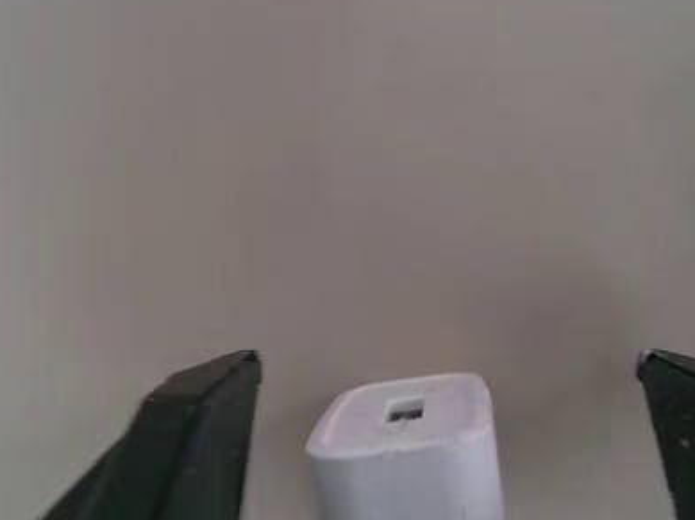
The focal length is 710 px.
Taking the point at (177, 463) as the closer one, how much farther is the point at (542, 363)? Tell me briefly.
My estimate is 4.7 cm.

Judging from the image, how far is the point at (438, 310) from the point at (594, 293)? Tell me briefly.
I get 2.6 cm.

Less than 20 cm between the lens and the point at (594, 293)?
Yes

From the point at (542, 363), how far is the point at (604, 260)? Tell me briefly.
2.0 cm

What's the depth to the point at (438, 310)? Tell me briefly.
Approximately 11.8 cm.

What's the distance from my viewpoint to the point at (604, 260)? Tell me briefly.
Close to 11.3 cm.

